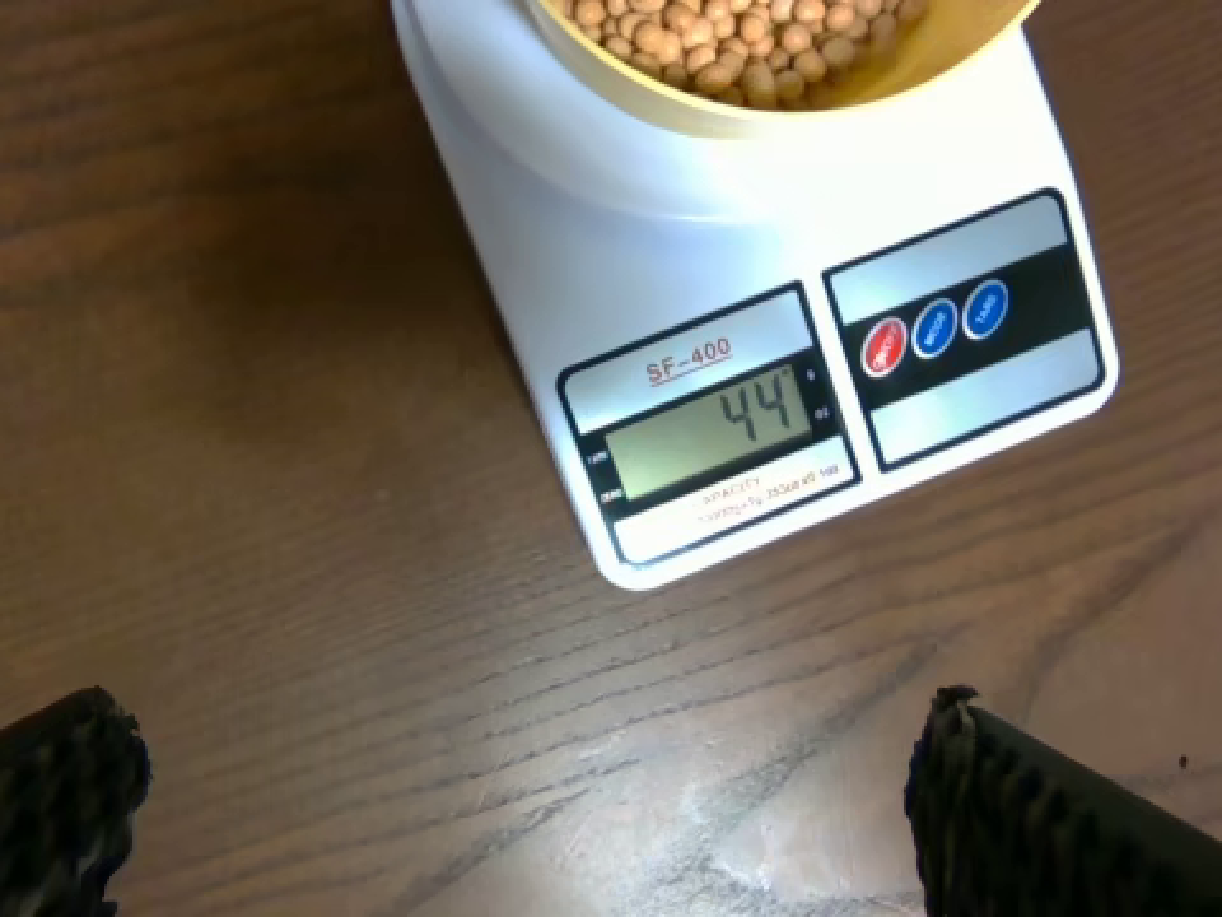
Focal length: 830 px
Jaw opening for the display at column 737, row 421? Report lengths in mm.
18 millimeters
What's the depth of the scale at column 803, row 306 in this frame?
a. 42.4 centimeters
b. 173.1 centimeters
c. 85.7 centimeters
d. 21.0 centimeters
d
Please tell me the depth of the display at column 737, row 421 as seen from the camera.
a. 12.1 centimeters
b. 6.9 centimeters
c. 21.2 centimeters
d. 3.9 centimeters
c
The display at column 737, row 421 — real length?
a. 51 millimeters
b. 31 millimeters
a
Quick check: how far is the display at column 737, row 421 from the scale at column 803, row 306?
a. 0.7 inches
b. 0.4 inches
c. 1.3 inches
c
